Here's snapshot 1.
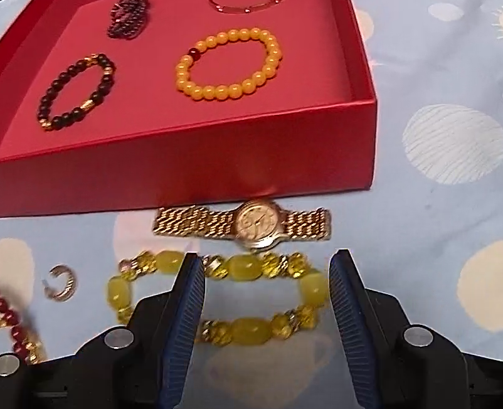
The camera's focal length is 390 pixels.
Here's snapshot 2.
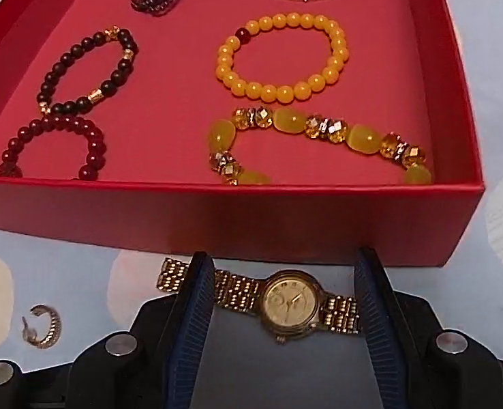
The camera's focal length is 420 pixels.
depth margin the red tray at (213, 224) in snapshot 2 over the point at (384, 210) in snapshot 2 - 2 cm
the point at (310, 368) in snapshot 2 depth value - 12 cm
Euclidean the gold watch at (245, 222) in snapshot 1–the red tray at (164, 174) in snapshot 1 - 4 cm
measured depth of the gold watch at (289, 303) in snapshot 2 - 13 cm
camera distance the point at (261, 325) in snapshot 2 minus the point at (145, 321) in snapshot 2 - 4 cm
